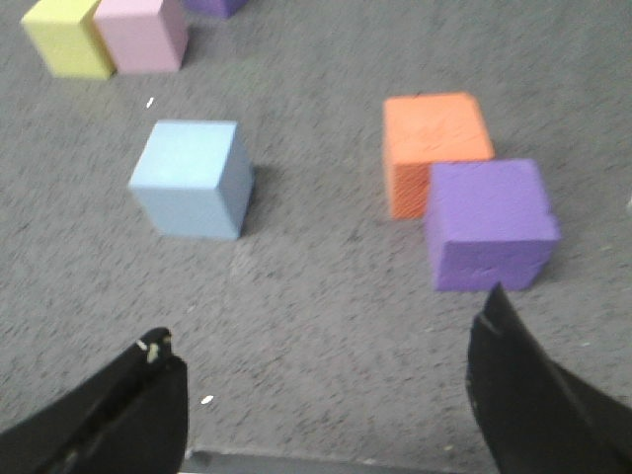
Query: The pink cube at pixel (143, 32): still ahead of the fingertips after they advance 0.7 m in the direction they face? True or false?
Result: False
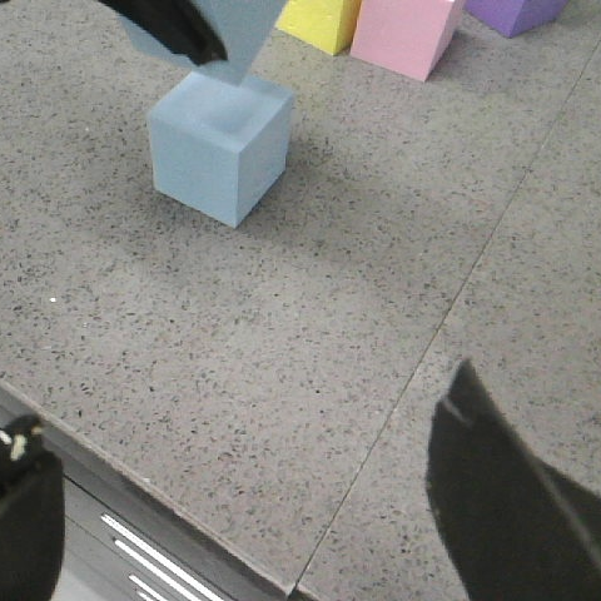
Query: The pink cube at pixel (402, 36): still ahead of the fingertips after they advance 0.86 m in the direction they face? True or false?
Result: False
